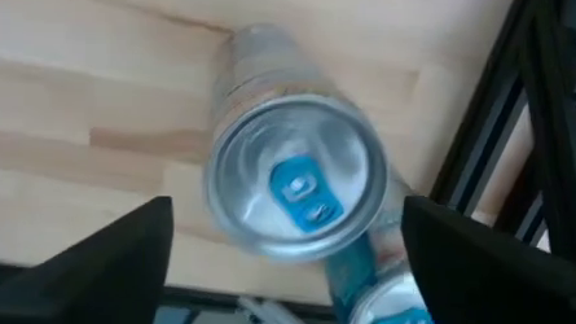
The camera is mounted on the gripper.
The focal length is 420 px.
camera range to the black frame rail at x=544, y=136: 19.1 cm
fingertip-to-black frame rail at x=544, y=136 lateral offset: right 12.1 cm
